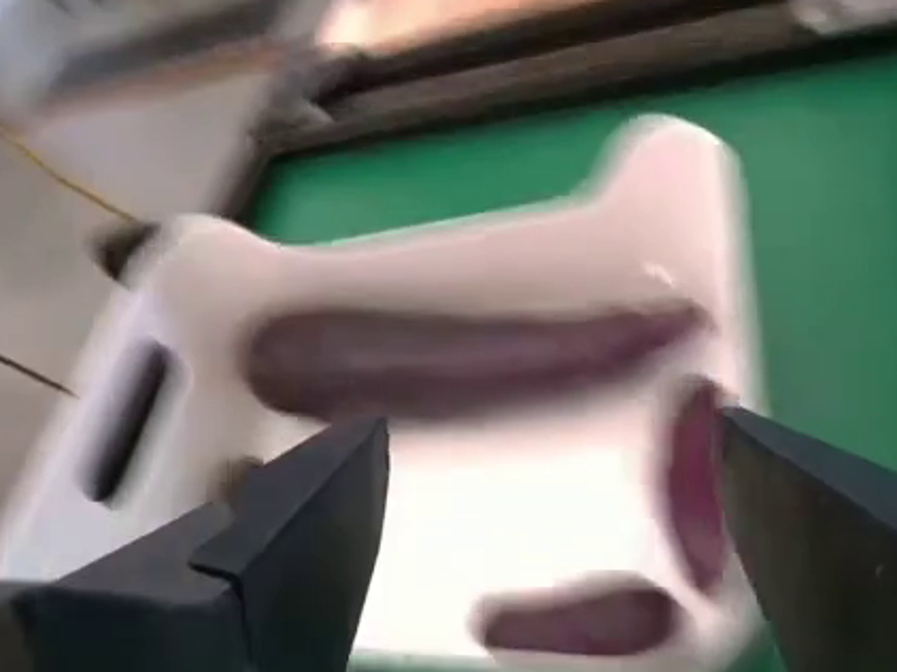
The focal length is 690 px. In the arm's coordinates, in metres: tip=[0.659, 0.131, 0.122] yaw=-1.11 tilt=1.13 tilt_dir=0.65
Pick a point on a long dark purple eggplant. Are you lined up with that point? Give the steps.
Long dark purple eggplant: at (345, 364)
Spot straight below the gripper: (673, 643)
Offset right in the picture: about -0.090 m
Offset up in the picture: about 0.094 m
Picture right, in the arm's axes = (cos(yaw), sin(yaw)) = (cos(-1.11), sin(-1.11)) = (0.445, -0.896)
Picture up, in the arm's axes = (-sin(yaw), cos(yaw)) = (0.896, 0.445)
Move = offset right * picture right + offset up * picture up = -0.090 * (0.445, -0.896) + 0.094 * (0.896, 0.445) = (0.044, 0.122) m
New position = tip + move = (0.659, 0.131) + (0.044, 0.122) = (0.703, 0.253) m
Length of the move = sqrt(0.044^2 + 0.122^2) = 0.130 m
Lined up (within 0.02 m)? 0.130 >= 0.02, so no
